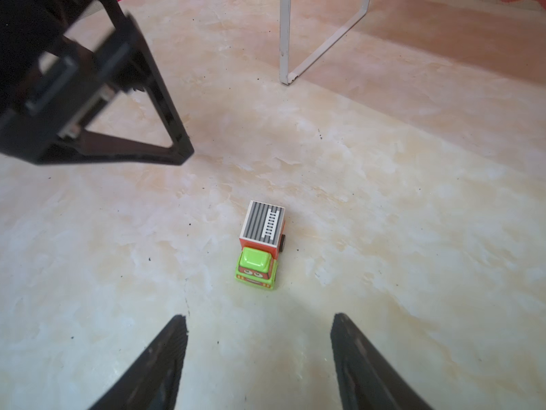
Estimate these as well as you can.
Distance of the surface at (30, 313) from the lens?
Roughly 6.6 in.
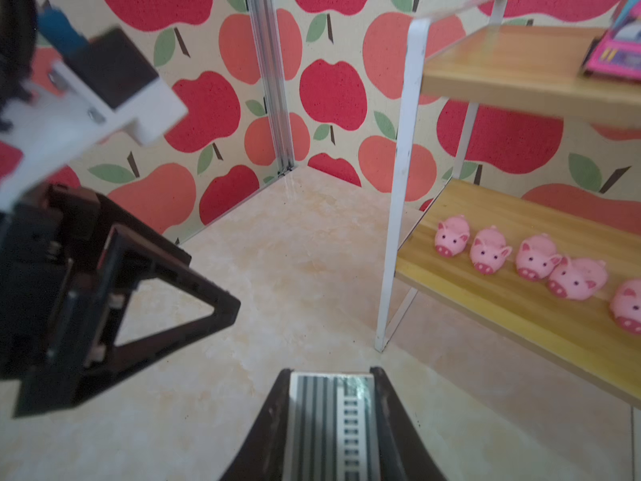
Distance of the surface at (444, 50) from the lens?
Roughly 7.7 in.
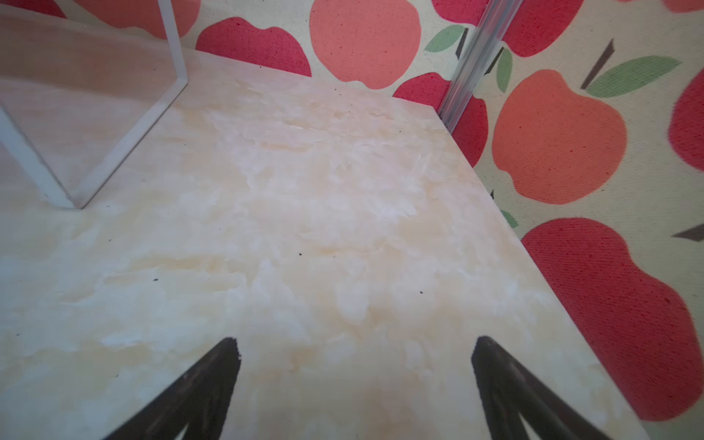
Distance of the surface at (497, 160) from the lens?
Roughly 15.5 in.
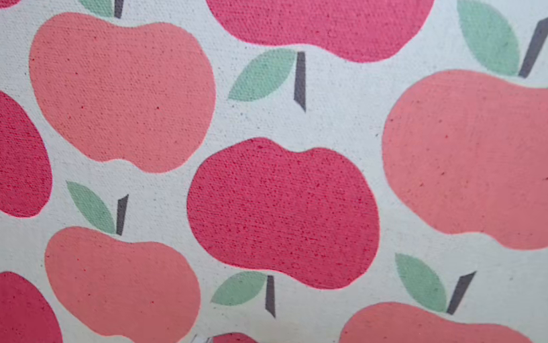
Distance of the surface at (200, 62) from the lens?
Roughly 16.0 in.
